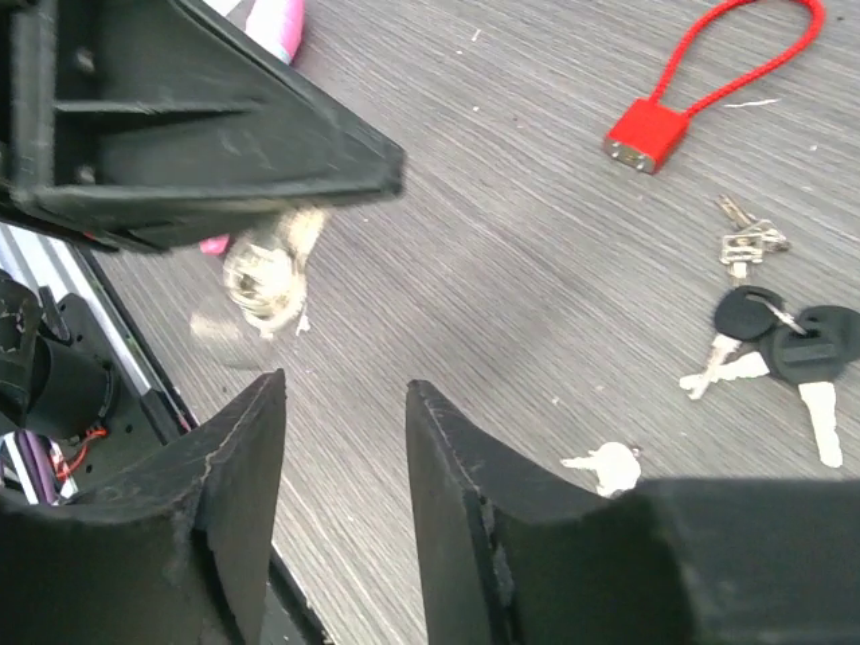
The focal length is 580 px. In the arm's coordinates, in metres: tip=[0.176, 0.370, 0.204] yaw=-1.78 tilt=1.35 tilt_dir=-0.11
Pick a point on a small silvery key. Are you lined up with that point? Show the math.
Small silvery key: at (266, 276)
Going straight down, the gripper lands at: (490, 498)
Gap right in the image ~ -0.009 m
Gap up in the image ~ 0.023 m
Image right, in the arm's axes = (cos(yaw), sin(yaw)) = (cos(-1.78), sin(-1.78)) = (-0.208, -0.978)
Image up, in the arm's axes = (-sin(yaw), cos(yaw)) = (0.978, -0.208)
Move = gap right * image right + gap up * image up = -0.009 * (-0.208, -0.978) + 0.023 * (0.978, -0.208) = (0.024, 0.004) m
New position = tip + move = (0.176, 0.370) + (0.024, 0.004) = (0.200, 0.374) m
Length of the move = sqrt(0.024**2 + 0.004**2) = 0.024 m
Lined up (within 0.02 m)? 0.024 >= 0.02, so no
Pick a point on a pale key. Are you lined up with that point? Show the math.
Pale key: at (612, 465)
Going straight down, the gripper lands at: (490, 498)
Gap right in the image ~ 0.062 m
Gap up in the image ~ 0.012 m
Image right, in the arm's axes = (cos(yaw), sin(yaw)) = (cos(-1.78), sin(-1.78)) = (-0.208, -0.978)
Image up, in the arm's axes = (-sin(yaw), cos(yaw)) = (0.978, -0.208)
Move = gap right * image right + gap up * image up = 0.062 * (-0.208, -0.978) + 0.012 * (0.978, -0.208) = (-0.001, -0.063) m
New position = tip + move = (0.176, 0.370) + (-0.001, -0.063) = (0.175, 0.307) m
Length of the move = sqrt((-0.001)**2 + (-0.063)**2) = 0.063 m
Lined up (within 0.02 m)? 0.063 >= 0.02, so no
